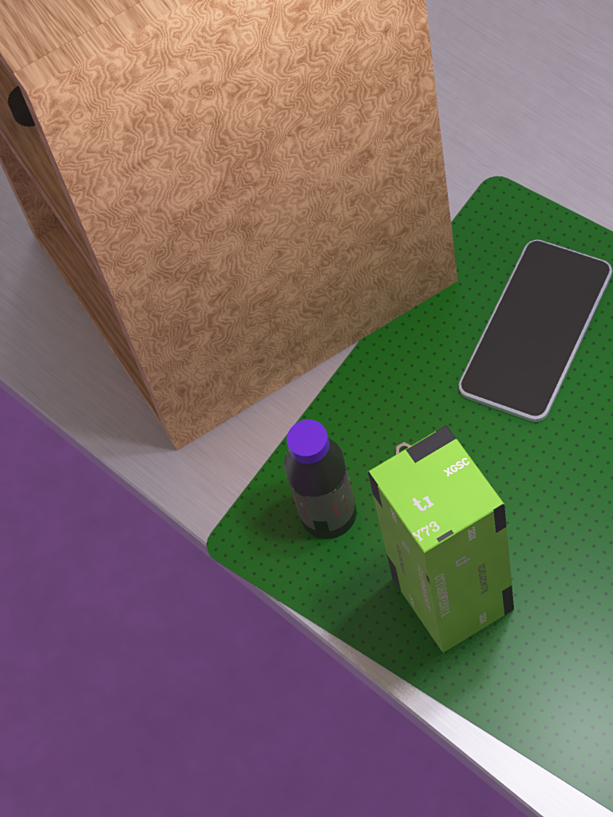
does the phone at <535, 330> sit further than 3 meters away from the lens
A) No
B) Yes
A) No
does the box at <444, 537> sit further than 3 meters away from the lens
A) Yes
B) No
B) No
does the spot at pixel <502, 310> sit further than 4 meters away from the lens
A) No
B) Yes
A) No
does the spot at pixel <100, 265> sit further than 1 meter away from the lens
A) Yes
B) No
A) Yes
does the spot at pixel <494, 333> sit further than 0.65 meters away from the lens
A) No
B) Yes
B) Yes
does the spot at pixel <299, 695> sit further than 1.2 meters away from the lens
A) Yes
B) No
A) Yes
